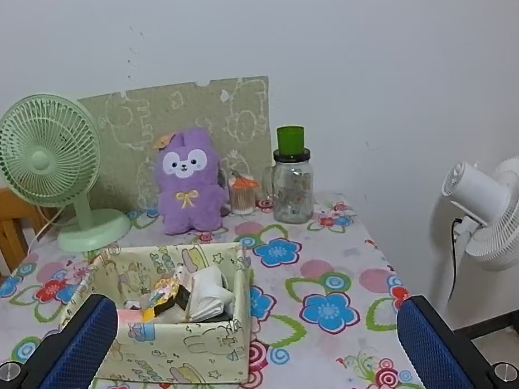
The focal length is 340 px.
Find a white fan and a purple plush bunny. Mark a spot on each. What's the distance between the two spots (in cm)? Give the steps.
White fan: at (508, 204), depth ≈ 63.8 cm
Purple plush bunny: at (186, 172), depth ≈ 67.8 cm
Offset across the image ≈ 72.5 cm
Depth offset = 67.8 − 63.8 = 4.0 cm
Distance = √(offset across the image² + depth offset²) = √(72.5² + 4.0²) = 72.6 cm
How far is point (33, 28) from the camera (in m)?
0.615
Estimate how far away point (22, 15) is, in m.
0.594
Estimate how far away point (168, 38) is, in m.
0.667
